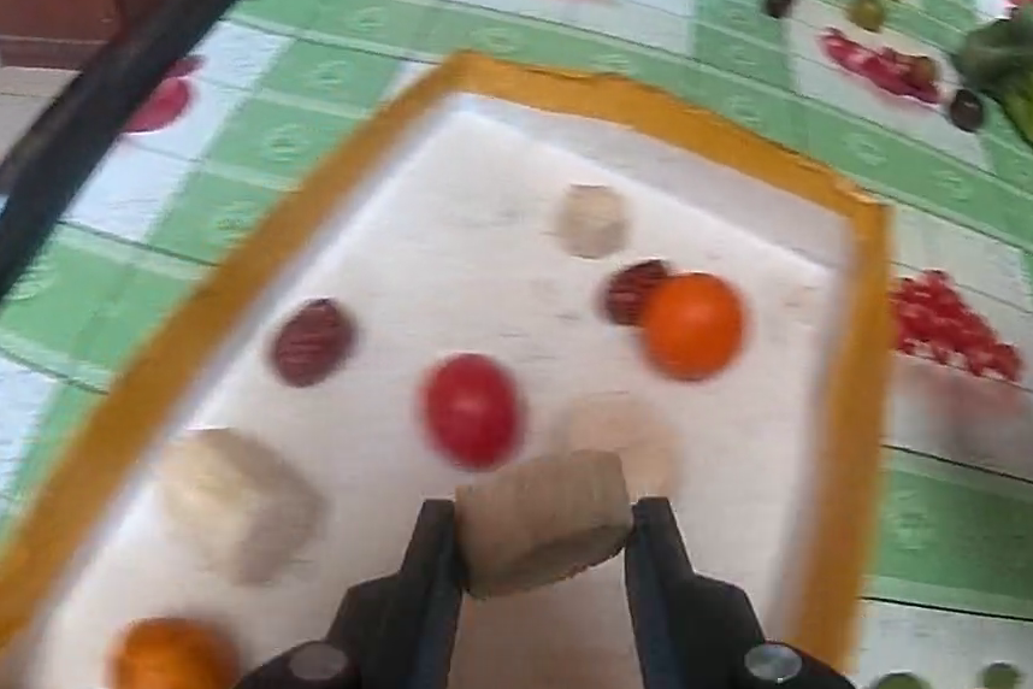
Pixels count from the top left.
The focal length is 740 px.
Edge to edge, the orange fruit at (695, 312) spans 0.034 metres.
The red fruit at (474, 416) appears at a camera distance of 0.202 metres.
